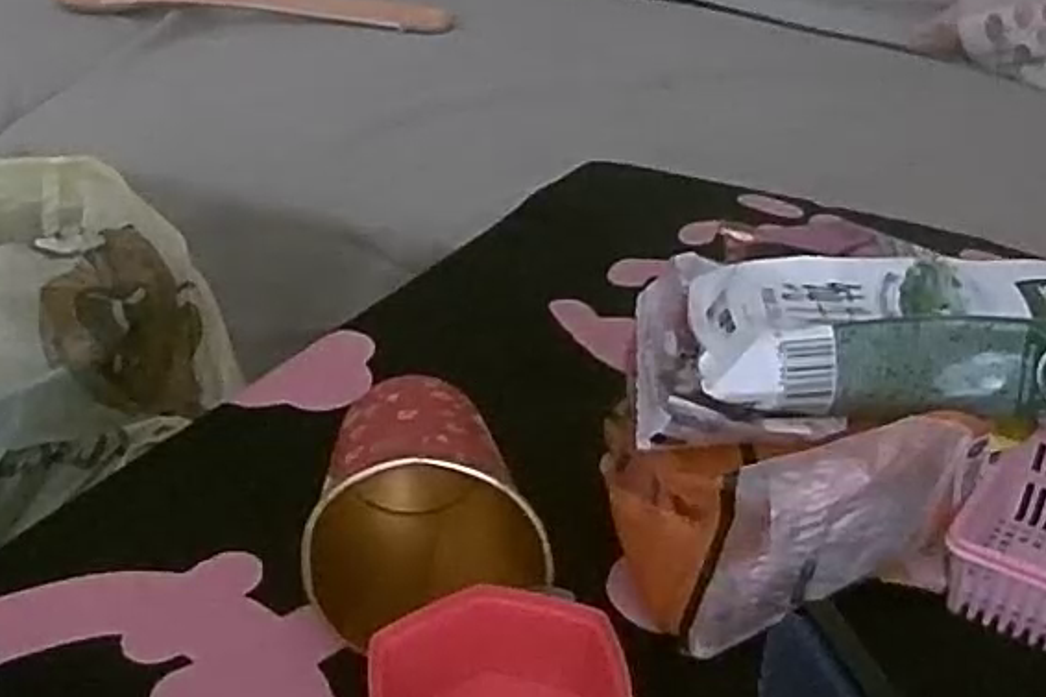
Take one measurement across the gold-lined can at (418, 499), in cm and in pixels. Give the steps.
Physical size ≈ 5.9 cm
Opposite edges: (301, 537), (507, 472)
Size in the image = √((507 - 301)² + (537 - 472)²) = 216 px
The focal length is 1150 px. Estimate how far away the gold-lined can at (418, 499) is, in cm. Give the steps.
Depth = focal length × physical size / size in the image = 1150 × 5.9 / 216 = 31.4 cm
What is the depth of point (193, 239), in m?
0.845
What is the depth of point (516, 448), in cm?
42.9
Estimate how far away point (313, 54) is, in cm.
100.5
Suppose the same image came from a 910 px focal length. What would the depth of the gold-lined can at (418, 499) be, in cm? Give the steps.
Depth = focal length × physical size / size in the image = 910 × 5.9 / 216 = 24.9 cm
